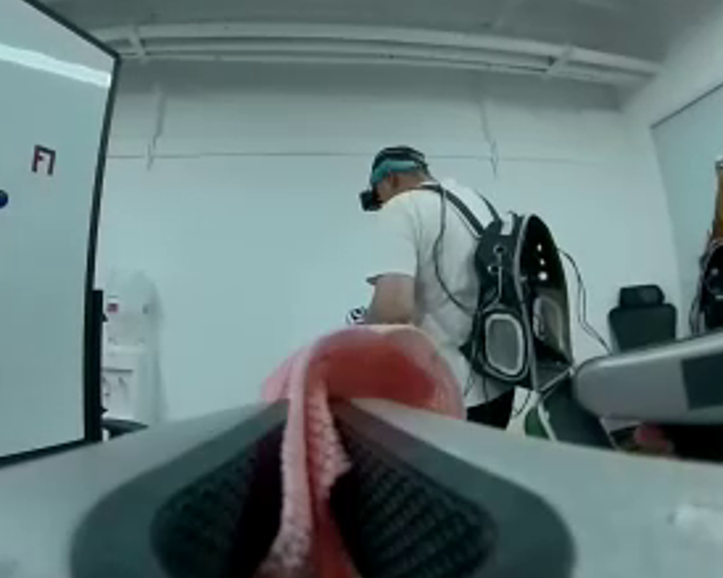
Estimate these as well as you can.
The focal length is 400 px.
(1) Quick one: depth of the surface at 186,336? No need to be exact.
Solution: 248 centimetres
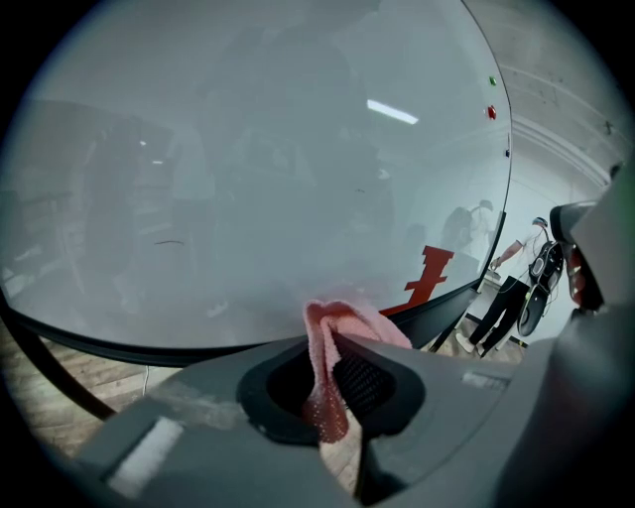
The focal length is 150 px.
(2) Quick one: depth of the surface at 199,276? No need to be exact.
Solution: 8 centimetres
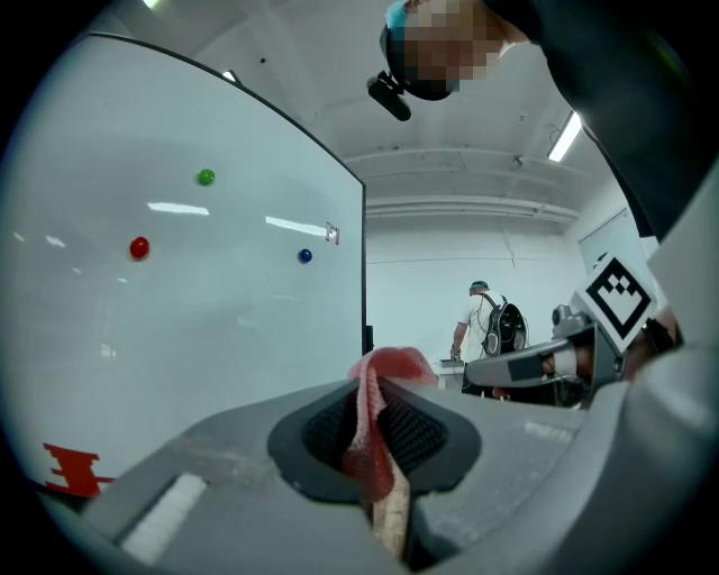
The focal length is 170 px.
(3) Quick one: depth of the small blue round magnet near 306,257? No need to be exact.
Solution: 38 centimetres
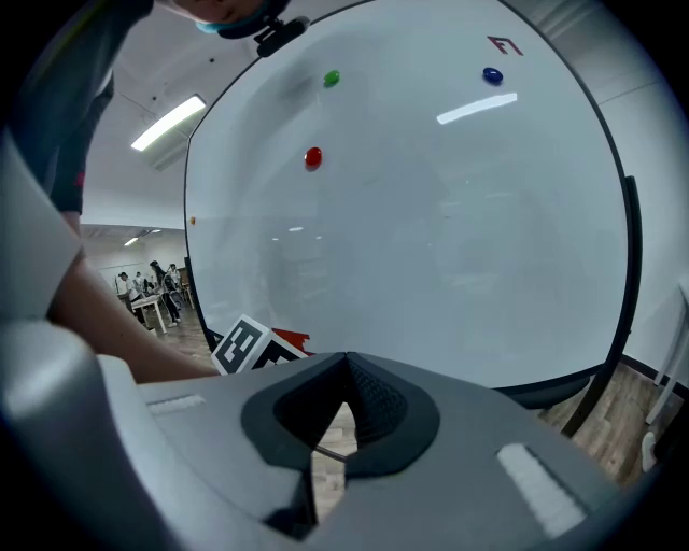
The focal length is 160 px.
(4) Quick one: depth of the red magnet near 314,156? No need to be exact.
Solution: 22 centimetres
